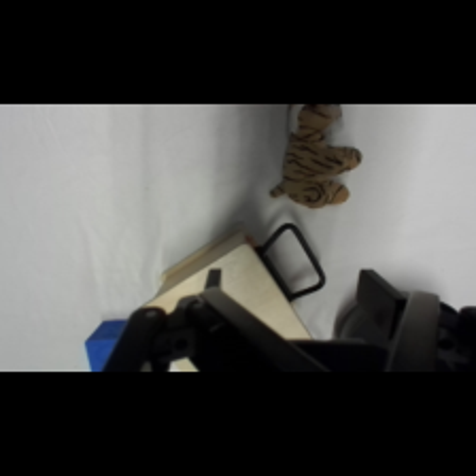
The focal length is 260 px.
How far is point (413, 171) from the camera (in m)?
0.360
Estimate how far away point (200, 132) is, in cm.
34.9
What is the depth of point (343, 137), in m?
0.350
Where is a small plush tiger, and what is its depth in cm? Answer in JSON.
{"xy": [311, 166], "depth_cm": 29.8}
